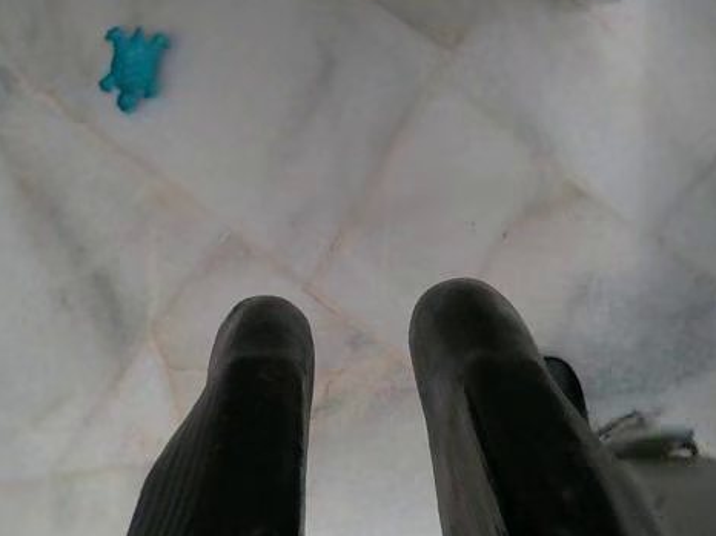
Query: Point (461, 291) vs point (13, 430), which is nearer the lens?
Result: point (461, 291)
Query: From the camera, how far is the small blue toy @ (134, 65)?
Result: 67.7 cm
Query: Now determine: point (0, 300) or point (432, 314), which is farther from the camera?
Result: point (0, 300)
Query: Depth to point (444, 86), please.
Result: 66.9 cm
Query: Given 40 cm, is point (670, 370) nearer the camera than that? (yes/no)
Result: no
